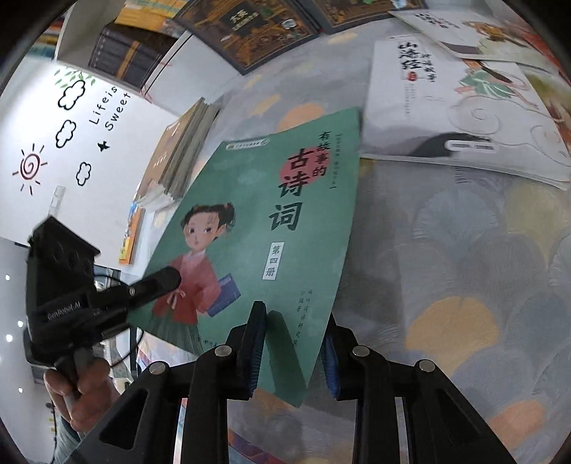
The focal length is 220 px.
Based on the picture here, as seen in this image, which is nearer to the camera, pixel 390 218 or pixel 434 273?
pixel 434 273

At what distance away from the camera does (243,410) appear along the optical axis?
0.542 feet

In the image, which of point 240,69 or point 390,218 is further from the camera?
point 240,69

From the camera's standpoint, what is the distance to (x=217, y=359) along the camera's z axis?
0.071 meters

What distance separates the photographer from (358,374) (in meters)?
0.069

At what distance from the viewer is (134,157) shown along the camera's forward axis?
4.170 feet

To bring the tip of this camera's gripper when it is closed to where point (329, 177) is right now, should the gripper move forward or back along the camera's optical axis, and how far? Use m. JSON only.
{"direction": "forward", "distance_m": 0.023}

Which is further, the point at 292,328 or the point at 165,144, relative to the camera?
the point at 165,144

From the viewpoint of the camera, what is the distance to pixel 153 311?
0.151 m

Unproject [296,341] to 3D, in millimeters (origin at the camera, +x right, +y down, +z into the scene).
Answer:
(5, 48, 114)

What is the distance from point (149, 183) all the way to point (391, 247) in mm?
412

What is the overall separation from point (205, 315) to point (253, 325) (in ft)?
0.236

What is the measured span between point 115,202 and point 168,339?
1.605m

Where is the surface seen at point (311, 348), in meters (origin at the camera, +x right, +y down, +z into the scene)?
(0.012, 0.051, 0.108)

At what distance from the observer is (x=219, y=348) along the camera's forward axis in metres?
0.077

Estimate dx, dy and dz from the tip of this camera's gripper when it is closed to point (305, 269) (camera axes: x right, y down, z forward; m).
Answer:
(0.009, -0.026, 0.002)

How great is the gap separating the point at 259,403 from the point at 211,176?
0.227 m

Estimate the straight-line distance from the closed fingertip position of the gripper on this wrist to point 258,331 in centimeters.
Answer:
3.6

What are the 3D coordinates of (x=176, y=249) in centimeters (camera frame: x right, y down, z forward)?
(-10.0, -0.3, 18.1)

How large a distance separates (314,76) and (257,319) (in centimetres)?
28.7

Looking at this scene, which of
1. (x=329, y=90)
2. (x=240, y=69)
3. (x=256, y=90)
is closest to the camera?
(x=329, y=90)

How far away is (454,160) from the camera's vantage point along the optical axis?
0.343 ft

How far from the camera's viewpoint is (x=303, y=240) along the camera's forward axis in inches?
5.55

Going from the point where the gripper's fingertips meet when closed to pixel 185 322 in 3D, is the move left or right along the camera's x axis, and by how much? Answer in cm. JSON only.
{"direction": "left", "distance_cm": 8.0}

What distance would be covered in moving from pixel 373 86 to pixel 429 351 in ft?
0.744

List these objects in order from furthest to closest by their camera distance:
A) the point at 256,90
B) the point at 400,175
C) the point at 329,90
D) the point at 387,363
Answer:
the point at 256,90 > the point at 329,90 > the point at 400,175 > the point at 387,363

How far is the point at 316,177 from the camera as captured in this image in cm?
15.8
